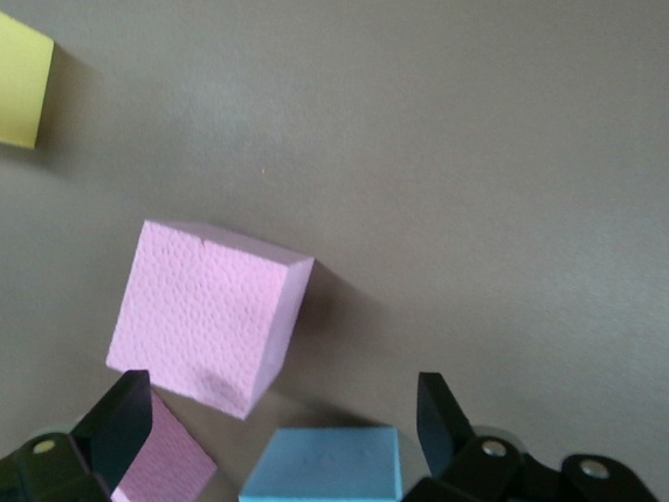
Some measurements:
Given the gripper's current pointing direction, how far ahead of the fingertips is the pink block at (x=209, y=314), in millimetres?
9 mm
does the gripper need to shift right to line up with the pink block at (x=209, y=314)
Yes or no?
No
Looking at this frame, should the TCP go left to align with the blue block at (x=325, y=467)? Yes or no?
No
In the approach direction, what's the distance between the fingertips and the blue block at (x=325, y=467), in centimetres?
2 cm
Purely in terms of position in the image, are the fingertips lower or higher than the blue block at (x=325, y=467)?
Higher
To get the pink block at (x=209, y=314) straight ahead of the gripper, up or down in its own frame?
Up
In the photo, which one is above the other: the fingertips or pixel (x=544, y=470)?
The fingertips
